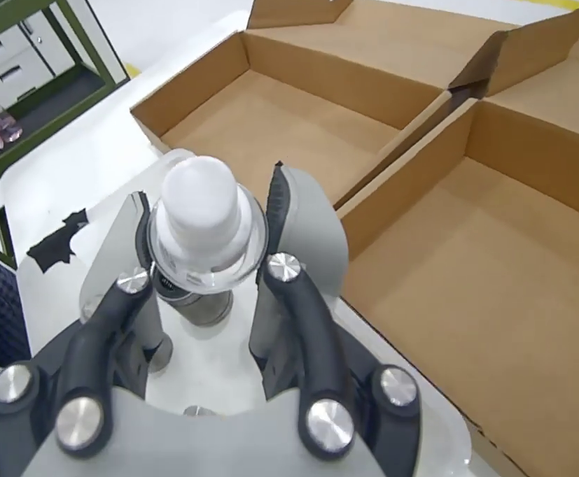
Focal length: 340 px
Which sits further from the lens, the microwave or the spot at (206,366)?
no microwave in view
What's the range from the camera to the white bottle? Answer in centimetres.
8.2
